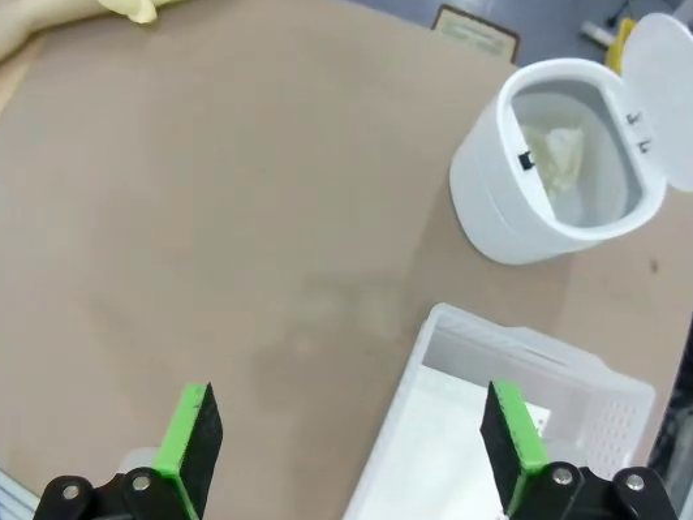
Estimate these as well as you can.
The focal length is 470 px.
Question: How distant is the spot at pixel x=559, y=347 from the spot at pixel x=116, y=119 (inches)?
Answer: 17.7

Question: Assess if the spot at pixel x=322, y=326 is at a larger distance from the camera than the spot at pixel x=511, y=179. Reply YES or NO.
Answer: YES

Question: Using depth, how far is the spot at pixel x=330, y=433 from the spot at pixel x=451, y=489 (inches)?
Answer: 4.8

